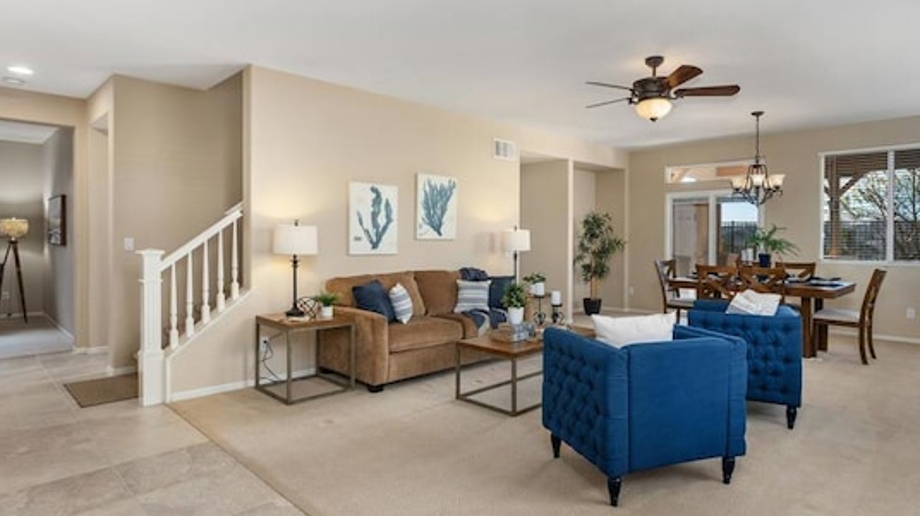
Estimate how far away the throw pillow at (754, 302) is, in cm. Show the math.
Endpoints: (730, 300), (780, 304)
Physical size ≈ 36.2 cm
Apparent size = √((780 − 730)² + (304 − 300)²) = 50 px
Focal length ≈ 560 px
Depth = focal length × physical size ÷ apparent size = 560 × 36.2 ÷ 50 = 405.4 cm
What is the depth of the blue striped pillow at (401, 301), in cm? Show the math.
Endpoints: (395, 283), (407, 323)
Physical size ≈ 36.9 cm
Apparent size = √((407 − 395)² + (323 − 283)²) = 42 px
Depth = focal length × physical size ÷ apparent size = 560 × 36.9 ÷ 42 = 492.0 cm
